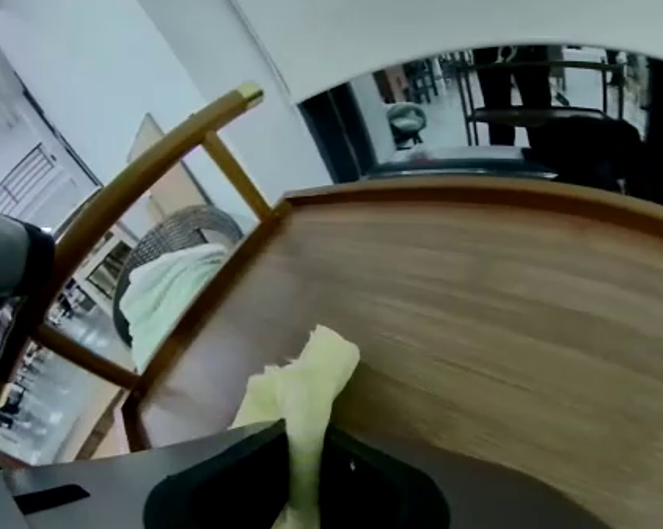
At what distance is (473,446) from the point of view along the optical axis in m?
0.07

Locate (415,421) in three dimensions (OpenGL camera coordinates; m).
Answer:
(0.037, -0.063, -0.083)

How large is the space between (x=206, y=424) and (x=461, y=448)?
0.476 feet

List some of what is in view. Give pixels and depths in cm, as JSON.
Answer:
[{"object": "small yellow cloth", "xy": [296, 399], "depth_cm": 9.8}]

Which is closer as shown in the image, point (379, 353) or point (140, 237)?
point (379, 353)

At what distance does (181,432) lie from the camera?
120 mm

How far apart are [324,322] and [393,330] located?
4.2 centimetres

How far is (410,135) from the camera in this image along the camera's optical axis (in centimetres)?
122.7

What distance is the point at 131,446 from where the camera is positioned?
0.11 meters

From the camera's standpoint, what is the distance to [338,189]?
221 millimetres

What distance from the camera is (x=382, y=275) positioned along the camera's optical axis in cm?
14.6

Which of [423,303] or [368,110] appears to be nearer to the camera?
[423,303]

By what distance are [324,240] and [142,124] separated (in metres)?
0.93

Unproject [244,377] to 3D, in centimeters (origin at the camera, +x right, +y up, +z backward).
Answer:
(-5.6, -7.2, -13.4)

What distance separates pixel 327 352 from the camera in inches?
4.57

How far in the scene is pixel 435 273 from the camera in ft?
0.43

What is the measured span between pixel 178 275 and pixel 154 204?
915 millimetres

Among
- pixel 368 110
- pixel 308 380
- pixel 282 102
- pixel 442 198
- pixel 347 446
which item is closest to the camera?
pixel 347 446
